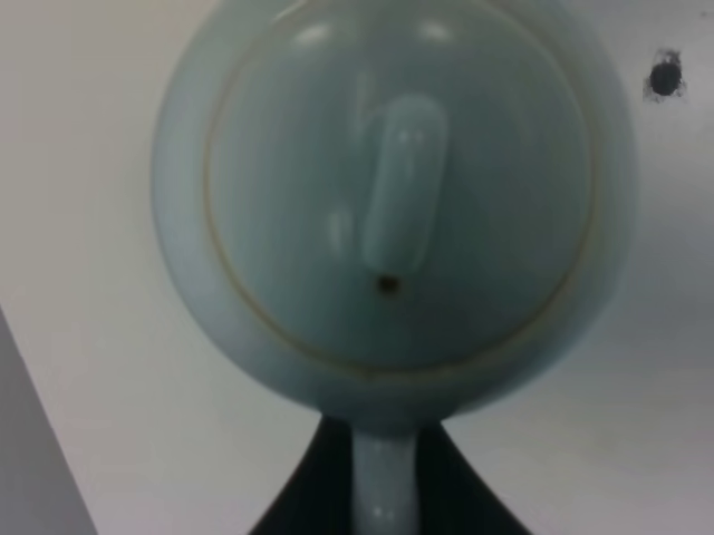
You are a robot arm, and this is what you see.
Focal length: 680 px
Relative to the camera, is pixel x=637, y=427 nearer than pixel x=234, y=463? (yes/no)
yes
Please report the distance between the lens and pixel x=157, y=93. Answer in cm.
22.3 cm
Give the depth of pixel x=204, y=367 relative to the camera. Answer in cm.
26.1 cm
Which is further off, pixel x=172, y=347 or pixel x=687, y=164?
pixel x=172, y=347
Can you measure pixel x=687, y=164 to pixel x=204, y=367? Answer in cm.
17.9 cm
If I'm looking through this camera, how far away is pixel x=609, y=321? Answer in cm.
19.5 cm
